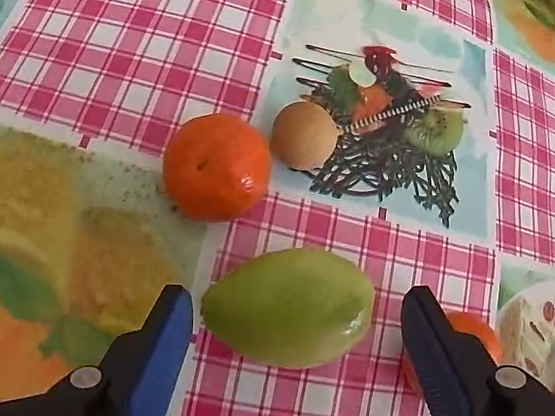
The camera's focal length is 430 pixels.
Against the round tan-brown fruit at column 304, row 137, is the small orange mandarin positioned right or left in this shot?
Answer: left
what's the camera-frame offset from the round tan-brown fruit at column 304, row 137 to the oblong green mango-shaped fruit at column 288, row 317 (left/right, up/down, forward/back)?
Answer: 0.006 meters to the left; 0.056 meters down; 0.037 meters back
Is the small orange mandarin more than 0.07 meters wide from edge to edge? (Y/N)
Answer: N
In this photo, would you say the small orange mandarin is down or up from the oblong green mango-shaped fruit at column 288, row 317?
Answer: up
